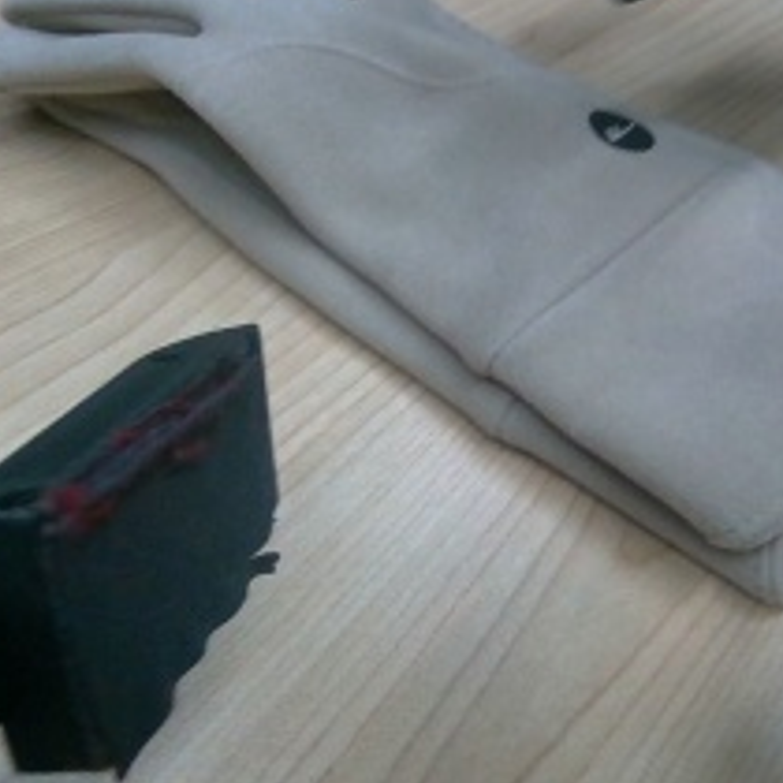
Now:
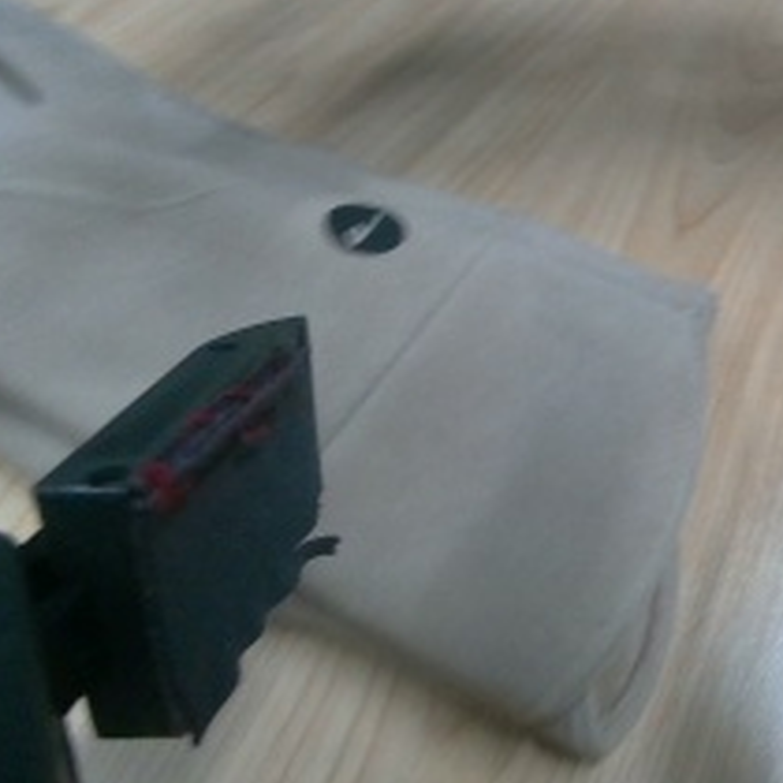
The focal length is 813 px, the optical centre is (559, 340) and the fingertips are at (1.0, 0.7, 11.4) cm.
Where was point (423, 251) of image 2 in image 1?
[668, 158]
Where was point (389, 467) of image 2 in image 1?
[611, 333]
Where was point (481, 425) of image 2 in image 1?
[704, 306]
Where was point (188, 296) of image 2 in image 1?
[459, 162]
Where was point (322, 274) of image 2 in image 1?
[580, 158]
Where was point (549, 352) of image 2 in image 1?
[773, 259]
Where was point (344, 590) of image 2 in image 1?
[571, 411]
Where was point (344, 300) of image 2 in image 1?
[597, 181]
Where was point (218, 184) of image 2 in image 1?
[498, 75]
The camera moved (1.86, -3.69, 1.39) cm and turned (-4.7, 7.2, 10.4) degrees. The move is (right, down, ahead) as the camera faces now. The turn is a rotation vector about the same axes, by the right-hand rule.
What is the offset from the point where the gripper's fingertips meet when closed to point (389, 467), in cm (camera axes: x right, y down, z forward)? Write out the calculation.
In image 1: (611, 333)
Lens distortion: small
Corrected for the turn = (611, 333) rotated by (4.7, -7.2, -10.4) degrees = (501, 266)
Disparity in y = 266 - 467 = -201 px
Pixels from centre = 266 - 340 = -74 px
Depth = (focal length * move down - pixels from centre * move ahead) / disparity = (813 * (-3.69) - (-74) * 1.39) / (-201) = (-2999.97 - (-102.86)) / (-201) = -2897.11 / (-201) = 14.4 cm
Right of the camera = (x - centre x) * depth / focal length = (389 - 559) * 14.4 / 813 = -3.0 cm
Down from the camera = (y - centre y) * depth / focal length = (467 - 340) * 14.4 / 813 = 2.2 cm
Offset = (right, down, depth) - fingertips = (-3.0, 2.2, 14.4) - (1.0, 0.7, 11.4) = (-4.0, 1.5, 3.0) cm
Between the fingers? no
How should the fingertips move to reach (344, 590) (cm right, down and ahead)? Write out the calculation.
In image 1: (571, 411)
Lens distortion: small
Corrected for the turn = (571, 411) rotated by (4.7, -7.2, -10.4) degrees = (476, 351)
Disparity in y = 351 - 590 = -239 px
Pixels from centre = 351 - 340 = 11 px
Depth = (focal length * move down - pixels from centre * move ahead) / disparity = (813 * (-3.69) - 11 * 1.39) / (-239) = (-2999.97 - 15.29) / (-239) = -3015.26 / (-239) = 12.6 cm
Right of the camera = (x - centre x) * depth / focal length = (344 - 559) * 12.6 / 813 = -3.3 cm
Down from the camera = (y - centre y) * depth / focal length = (590 - 340) * 12.6 / 813 = 3.9 cm
Offset = (right, down, depth) - fingertips = (-3.3, 3.9, 12.6) - (1.0, 0.7, 11.4) = (-4.3, 3.2, 1.2) cm
Between the fingers? no
